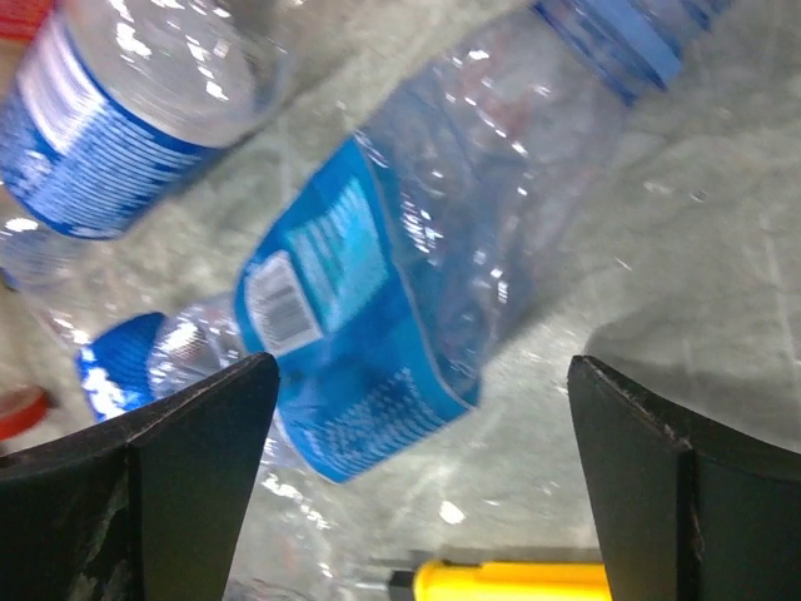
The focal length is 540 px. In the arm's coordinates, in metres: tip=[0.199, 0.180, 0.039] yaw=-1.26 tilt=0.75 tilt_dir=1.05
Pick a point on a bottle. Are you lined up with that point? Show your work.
Bottle: at (396, 269)
Going straight down, the gripper lands at: (423, 366)
Error right in the image ≈ -0.004 m
Error up in the image ≈ 0.029 m
Image right, in the arm's axes = (cos(yaw), sin(yaw)) = (cos(-1.26), sin(-1.26)) = (0.306, -0.952)
Image up, in the arm's axes = (-sin(yaw), cos(yaw)) = (0.952, 0.306)
Move = error right * image right + error up * image up = -0.004 * (0.306, -0.952) + 0.029 * (0.952, 0.306) = (0.026, 0.013) m
Target = tip + move = (0.199, 0.180) + (0.026, 0.013) = (0.225, 0.193) m
Length of the move = sqrt(0.026^2 + 0.013^2) = 0.029 m
Lined up (within 0.02 m)? 0.029 >= 0.02, so no
